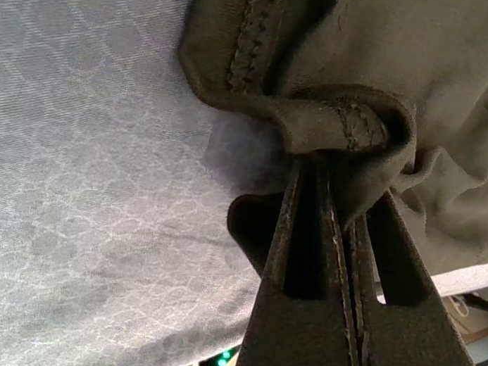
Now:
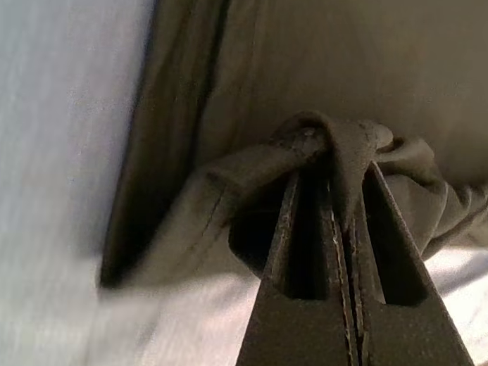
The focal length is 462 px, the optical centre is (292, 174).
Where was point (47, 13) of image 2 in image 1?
out of view
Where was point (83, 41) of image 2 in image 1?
out of view
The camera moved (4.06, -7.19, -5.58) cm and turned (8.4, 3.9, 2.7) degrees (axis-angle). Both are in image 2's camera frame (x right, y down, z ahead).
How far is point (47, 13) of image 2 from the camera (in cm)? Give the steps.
Same point in image 1: out of view, so can't triangulate
Depth ~ 11.0 cm
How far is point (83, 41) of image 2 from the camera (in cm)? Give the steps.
Same point in image 1: out of view, so can't triangulate
Depth ~ 11.8 cm
